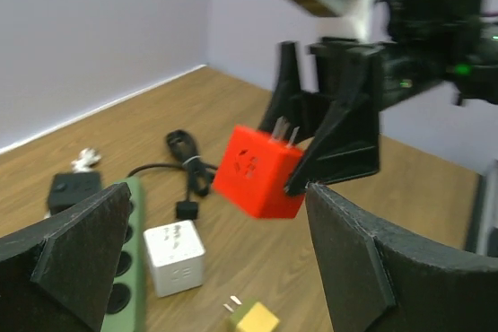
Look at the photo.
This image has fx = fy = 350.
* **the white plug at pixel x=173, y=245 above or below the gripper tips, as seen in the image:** Below
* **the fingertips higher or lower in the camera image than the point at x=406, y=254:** Higher
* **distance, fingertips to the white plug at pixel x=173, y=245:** 28.7 cm
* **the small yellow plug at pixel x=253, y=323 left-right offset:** Right by 3.0 cm
